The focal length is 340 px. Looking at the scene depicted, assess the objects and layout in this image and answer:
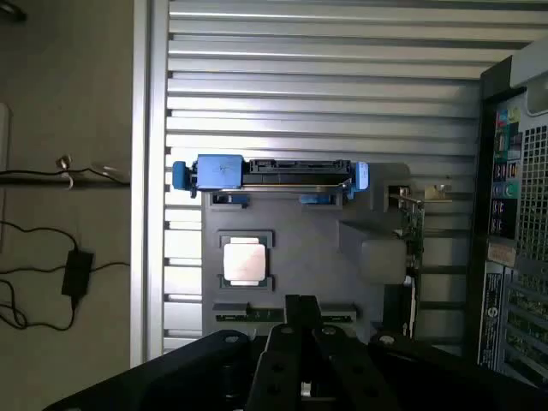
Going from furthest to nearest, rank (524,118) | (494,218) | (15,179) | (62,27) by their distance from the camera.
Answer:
(62,27), (15,179), (494,218), (524,118)

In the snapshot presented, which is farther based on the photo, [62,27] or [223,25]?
[62,27]

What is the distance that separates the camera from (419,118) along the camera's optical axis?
353mm

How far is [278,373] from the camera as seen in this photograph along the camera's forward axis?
0.082 meters

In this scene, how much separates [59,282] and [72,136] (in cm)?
53.5

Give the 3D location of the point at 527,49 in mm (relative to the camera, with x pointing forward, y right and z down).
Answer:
(274, 208, -131)

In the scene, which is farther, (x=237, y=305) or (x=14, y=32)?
(x=14, y=32)

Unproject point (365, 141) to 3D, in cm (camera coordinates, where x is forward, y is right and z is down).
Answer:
(35.5, 9.7, -7.2)

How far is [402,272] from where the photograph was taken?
21.3 centimetres

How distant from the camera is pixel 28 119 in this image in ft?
3.950

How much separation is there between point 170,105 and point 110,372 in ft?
4.042

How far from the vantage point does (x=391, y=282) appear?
0.703ft

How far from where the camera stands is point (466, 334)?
0.348m

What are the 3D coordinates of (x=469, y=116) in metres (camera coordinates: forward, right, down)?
(0.351, 0.207, -0.097)

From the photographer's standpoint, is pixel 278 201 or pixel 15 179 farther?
pixel 15 179

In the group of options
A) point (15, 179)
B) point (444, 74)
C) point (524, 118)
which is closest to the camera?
point (524, 118)

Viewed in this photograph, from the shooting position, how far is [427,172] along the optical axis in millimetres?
356

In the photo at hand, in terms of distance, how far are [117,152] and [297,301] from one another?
1.214 meters

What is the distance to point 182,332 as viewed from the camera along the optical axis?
37.1cm

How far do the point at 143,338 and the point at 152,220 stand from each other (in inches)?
5.17

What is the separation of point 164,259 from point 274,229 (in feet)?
0.409

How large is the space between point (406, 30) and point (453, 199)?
0.184 m

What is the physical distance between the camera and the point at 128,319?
1.220m
